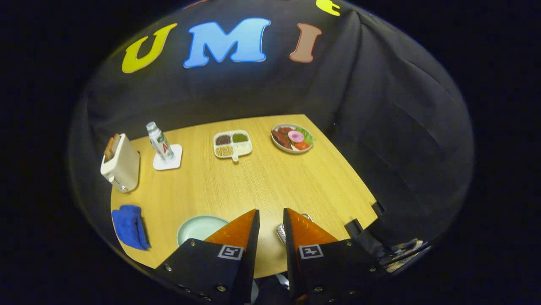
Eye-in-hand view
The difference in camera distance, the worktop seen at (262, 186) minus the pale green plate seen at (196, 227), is seventeen centimetres.
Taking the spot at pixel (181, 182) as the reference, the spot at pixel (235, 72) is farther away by seven centimetres.
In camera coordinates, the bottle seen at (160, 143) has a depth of thirty-seven centimetres.
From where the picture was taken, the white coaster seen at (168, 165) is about forty-two centimetres away.
